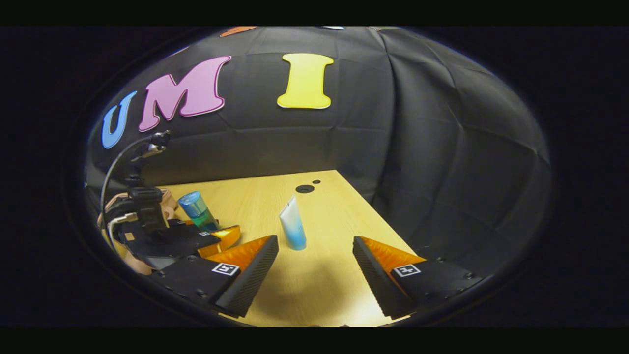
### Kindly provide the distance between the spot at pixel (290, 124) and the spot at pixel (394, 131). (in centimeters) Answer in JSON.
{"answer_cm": 41.7}

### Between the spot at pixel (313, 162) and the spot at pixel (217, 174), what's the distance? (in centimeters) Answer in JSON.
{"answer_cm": 36.8}

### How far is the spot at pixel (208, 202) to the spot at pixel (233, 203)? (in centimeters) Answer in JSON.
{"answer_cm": 9.4}

